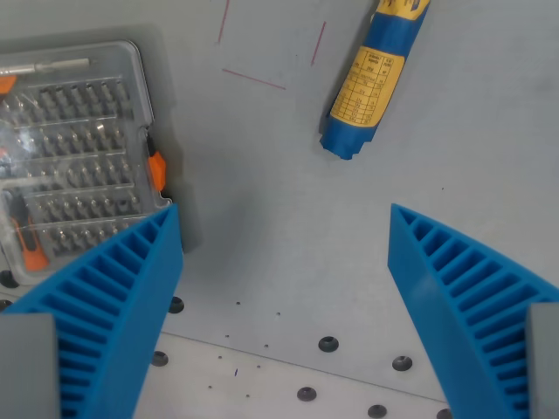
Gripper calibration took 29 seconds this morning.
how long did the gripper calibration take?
29 seconds

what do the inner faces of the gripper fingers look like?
They're ribbed, with a row of parallel ridges.

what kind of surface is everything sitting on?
A flat, pale grey tabletop with dark round holes along one side.

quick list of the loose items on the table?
clear bit case, blue and yellow cylinder

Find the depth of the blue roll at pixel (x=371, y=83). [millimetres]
about 335 mm

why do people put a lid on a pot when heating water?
It traps heat and steam, so the water boils sooner.

